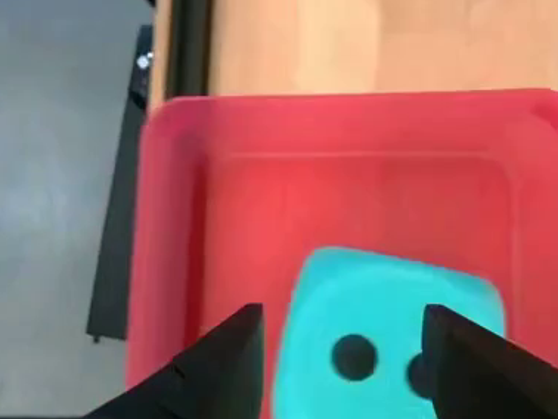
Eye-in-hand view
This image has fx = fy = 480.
Q1. So if I just push forward from here, do I pass within 40 mm of the tray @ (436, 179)? Reply YES or NO.
A1. NO

Q2. Forward distance along the gripper's pointing direction, fingertips to the tray? I need it in millimeters.
A2. Approx. 153 mm

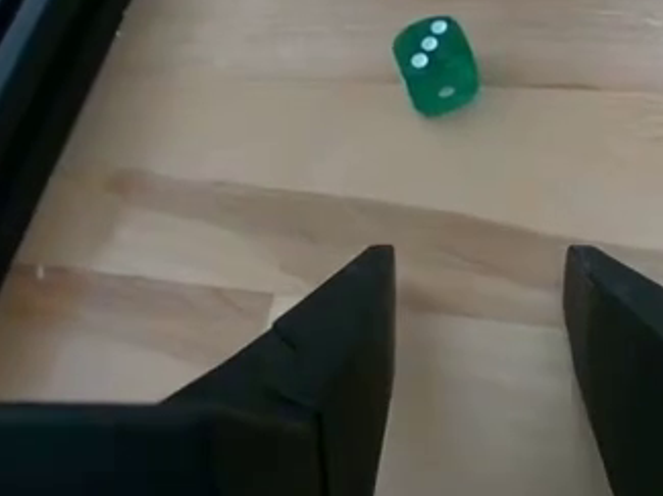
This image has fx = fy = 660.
Q3. So if I just push forward from here, do I pass within 20 mm of the tiny green die? Reply YES or NO.
A3. NO

Q4. Forward distance along the gripper's pointing direction, fingertips to the tiny green die? I need it in millimeters.
A4. Approx. 25 mm

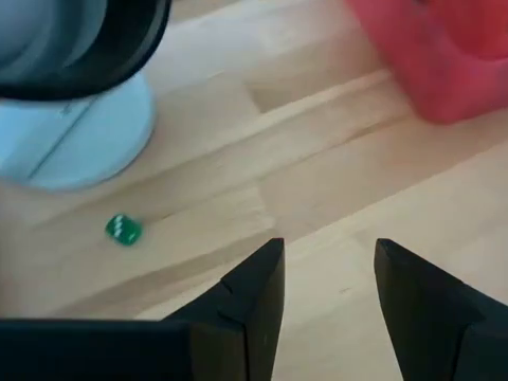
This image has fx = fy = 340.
Q5. Forward distance along the gripper's pointing direction, fingertips to the tiny green die? I need it in millimeters.
A5. Approx. 89 mm

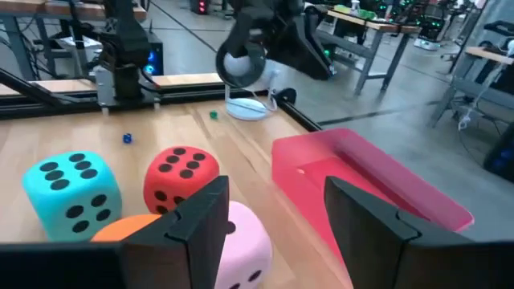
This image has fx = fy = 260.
Q6. Forward distance along the gripper's pointing direction, fingertips to the red die @ (185, 168)? I need it in millimeters.
A6. Approx. 202 mm

